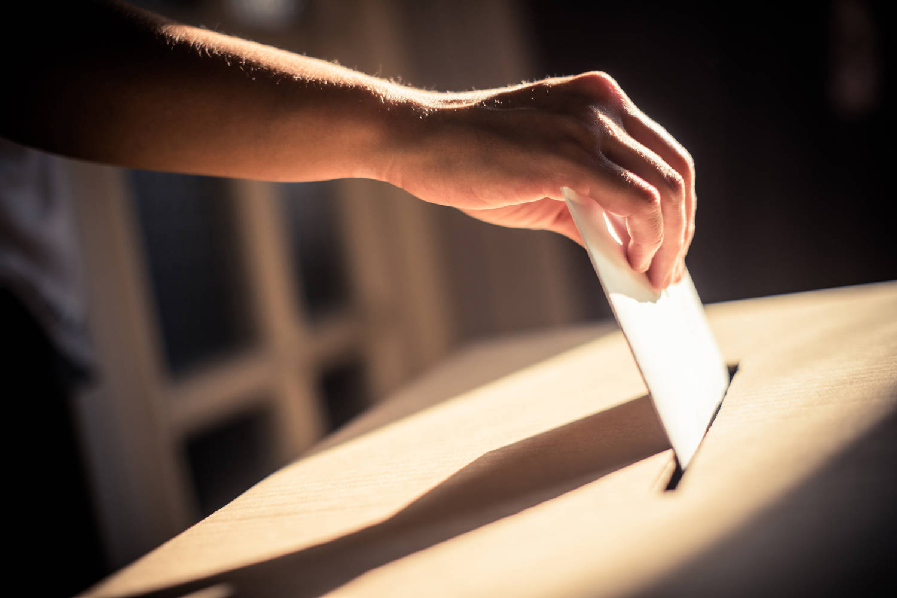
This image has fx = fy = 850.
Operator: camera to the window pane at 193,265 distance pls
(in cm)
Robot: around 110.2 centimetres
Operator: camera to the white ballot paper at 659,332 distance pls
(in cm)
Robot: around 38.7 centimetres
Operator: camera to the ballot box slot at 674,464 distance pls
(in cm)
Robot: around 34.2 centimetres
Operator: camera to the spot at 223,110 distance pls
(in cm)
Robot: around 41.6 centimetres
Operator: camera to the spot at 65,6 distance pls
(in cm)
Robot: around 38.8 centimetres
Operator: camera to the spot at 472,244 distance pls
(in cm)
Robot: around 156.3 centimetres
